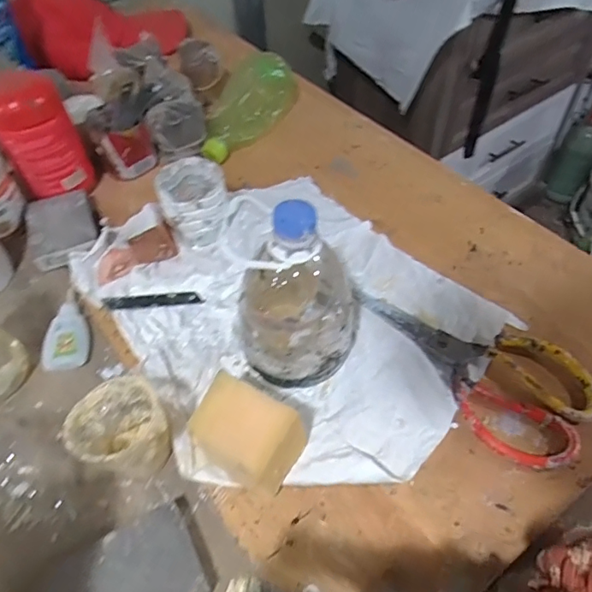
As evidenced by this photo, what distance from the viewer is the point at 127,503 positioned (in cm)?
38.8

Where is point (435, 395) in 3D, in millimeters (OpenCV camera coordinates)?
(121, 87, 428)

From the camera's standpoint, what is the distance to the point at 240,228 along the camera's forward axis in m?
0.57

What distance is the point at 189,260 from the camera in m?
0.54

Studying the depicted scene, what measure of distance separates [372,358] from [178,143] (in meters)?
0.38

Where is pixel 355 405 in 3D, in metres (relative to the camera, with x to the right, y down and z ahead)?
(0.053, 0.096, 0.434)

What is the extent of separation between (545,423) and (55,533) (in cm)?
40.2

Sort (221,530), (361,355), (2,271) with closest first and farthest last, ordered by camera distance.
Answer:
(221,530), (361,355), (2,271)

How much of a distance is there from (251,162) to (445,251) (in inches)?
11.08

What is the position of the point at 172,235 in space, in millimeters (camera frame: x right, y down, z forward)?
(-139, -68, 551)

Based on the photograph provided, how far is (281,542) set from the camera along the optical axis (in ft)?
1.21

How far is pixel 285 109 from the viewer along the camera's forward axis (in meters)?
0.71

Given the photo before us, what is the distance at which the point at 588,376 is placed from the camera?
435 millimetres

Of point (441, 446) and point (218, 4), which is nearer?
point (441, 446)

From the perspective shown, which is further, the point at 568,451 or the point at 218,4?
the point at 218,4

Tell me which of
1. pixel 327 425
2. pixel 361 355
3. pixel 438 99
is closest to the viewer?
pixel 327 425

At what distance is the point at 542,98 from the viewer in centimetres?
125.8

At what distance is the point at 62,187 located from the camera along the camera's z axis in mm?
587

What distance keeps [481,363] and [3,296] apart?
0.49 m

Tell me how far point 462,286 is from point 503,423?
0.487 ft

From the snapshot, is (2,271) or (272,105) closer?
(2,271)

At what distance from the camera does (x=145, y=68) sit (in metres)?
0.69

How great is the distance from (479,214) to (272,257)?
32.7 cm
